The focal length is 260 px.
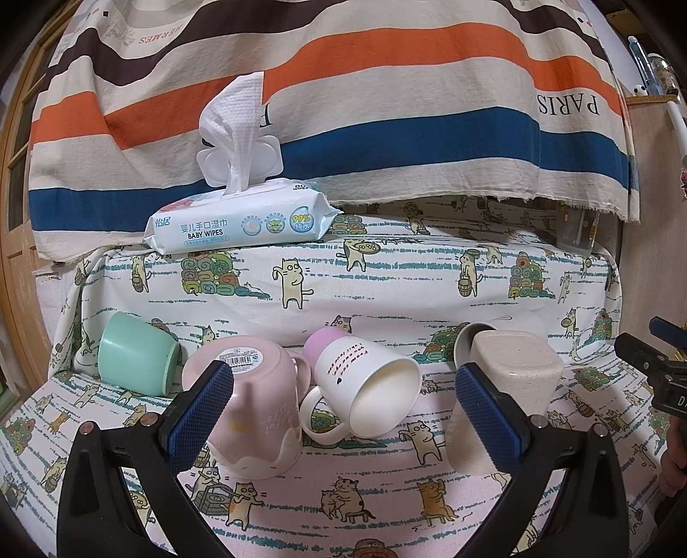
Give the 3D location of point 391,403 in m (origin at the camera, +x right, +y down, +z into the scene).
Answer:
(0.047, 0.111, 0.230)

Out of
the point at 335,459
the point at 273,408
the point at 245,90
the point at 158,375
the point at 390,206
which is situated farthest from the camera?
the point at 390,206

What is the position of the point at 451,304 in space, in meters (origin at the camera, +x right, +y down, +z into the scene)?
(0.123, 0.020, 0.280)

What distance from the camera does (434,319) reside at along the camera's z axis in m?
0.29

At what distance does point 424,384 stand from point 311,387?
128 millimetres

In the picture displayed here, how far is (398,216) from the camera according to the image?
1.345 ft

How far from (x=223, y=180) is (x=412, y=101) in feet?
0.84

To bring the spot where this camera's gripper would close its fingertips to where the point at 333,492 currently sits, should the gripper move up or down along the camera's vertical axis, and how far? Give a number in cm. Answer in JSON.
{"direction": "down", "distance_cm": 11.5}

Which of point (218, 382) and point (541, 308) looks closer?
point (218, 382)

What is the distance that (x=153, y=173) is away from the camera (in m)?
0.27

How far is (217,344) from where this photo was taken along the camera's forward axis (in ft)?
0.59

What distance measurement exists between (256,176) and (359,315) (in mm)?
211

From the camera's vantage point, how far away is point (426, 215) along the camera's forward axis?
41.8 centimetres

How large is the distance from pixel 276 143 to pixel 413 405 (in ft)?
1.06

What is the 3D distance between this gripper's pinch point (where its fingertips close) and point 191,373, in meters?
0.10

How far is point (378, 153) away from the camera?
0.30 meters

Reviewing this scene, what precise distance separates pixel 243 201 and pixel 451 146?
0.828 feet

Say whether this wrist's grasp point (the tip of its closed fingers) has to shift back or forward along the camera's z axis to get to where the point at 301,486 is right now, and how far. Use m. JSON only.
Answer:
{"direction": "forward", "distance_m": 0.023}

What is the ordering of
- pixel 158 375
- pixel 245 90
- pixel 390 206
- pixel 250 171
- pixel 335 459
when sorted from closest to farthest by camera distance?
pixel 335 459
pixel 245 90
pixel 158 375
pixel 250 171
pixel 390 206

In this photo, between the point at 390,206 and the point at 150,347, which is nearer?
the point at 150,347

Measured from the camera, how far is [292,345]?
0.28 m

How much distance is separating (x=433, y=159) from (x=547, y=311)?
280 mm

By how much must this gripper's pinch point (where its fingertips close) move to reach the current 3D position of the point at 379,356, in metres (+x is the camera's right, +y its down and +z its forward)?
(0.029, 0.019, 0.070)

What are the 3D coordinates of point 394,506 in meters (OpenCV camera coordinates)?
(0.037, 0.154, 0.135)

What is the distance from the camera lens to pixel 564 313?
1.044ft

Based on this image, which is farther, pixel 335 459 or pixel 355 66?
pixel 355 66

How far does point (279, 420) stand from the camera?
15.3cm
